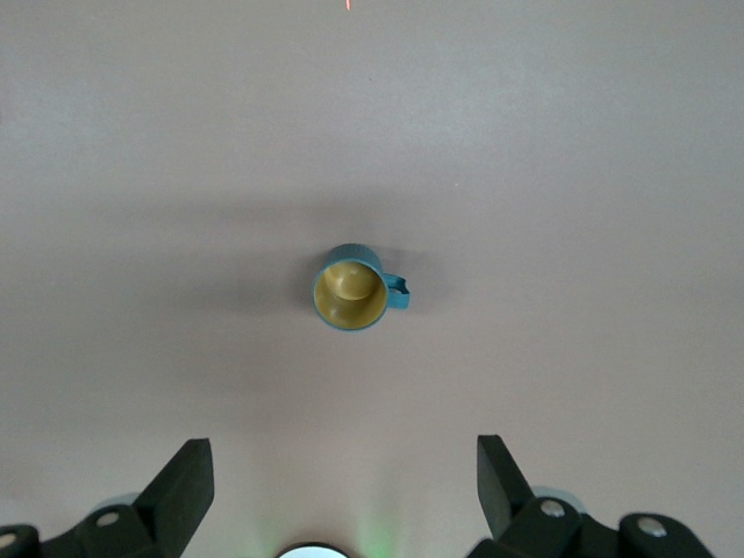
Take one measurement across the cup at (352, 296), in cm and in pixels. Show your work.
True span ≈ 9.2 cm
Endpoints: (328, 323), (381, 265)
Span in the image = sqrt((381 - 328)^2 + (323 - 265)^2) = 79 px
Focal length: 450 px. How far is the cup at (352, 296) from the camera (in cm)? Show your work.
Depth = focal length * true span / span in the image = 450 * 9.2 / 79 = 52.4 cm
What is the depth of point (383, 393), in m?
0.612
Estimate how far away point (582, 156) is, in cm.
52.1
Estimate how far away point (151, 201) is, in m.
0.539
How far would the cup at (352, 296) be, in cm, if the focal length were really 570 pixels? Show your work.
Depth = focal length * true span / span in the image = 570 * 9.2 / 79 = 66.4 cm
